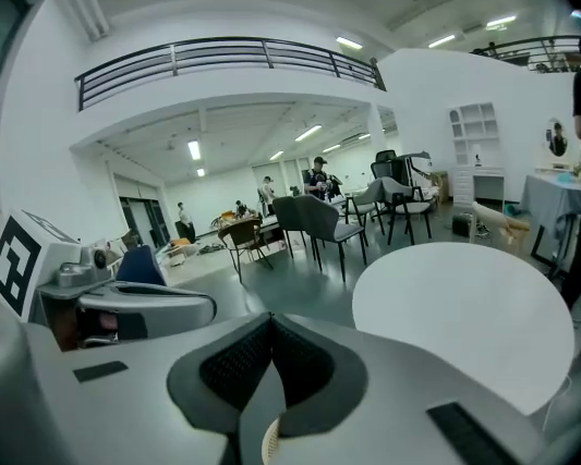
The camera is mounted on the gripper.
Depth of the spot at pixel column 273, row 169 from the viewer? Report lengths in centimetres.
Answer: About 574.5 centimetres.
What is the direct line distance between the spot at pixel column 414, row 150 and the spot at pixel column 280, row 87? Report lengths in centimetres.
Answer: I get 339.2 centimetres.
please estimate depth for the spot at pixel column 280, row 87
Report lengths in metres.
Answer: The camera is 2.069 metres from the spot at pixel column 280, row 87.
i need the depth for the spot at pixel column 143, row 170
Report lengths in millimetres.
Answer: 3377 millimetres from the camera.
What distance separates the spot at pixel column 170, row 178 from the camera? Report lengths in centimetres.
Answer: Its depth is about 434.0 centimetres.
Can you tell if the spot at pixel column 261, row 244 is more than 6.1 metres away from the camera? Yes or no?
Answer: no
